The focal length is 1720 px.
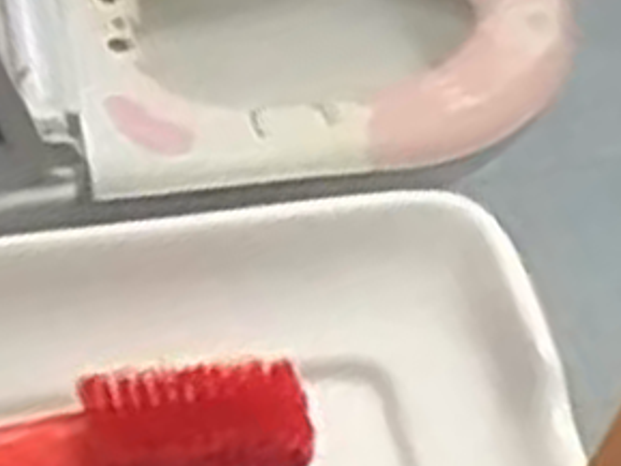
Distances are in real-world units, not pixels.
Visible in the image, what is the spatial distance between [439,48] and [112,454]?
2.829 ft

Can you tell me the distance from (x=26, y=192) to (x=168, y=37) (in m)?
0.198

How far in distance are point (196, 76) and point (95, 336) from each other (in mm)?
715

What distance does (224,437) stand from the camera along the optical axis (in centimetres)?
59.7

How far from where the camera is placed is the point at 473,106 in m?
1.289

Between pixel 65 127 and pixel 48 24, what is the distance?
0.381ft

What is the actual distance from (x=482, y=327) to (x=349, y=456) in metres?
0.067

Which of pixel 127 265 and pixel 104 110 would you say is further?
pixel 104 110

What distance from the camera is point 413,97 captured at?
128.7cm

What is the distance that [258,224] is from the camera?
64.4 centimetres

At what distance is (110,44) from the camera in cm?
130.5

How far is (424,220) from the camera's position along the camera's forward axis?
643mm

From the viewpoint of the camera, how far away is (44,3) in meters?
1.324

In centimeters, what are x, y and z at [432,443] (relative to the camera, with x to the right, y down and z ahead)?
(4.4, 7.6, 62.4)

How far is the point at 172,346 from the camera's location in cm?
63.1

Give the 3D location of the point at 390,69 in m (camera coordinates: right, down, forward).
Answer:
(0.064, -0.132, 1.394)

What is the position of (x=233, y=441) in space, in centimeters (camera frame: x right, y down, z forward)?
(-2.7, 7.2, 59.8)

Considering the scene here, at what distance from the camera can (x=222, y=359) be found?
0.632 meters

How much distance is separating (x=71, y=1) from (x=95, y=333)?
74.5cm
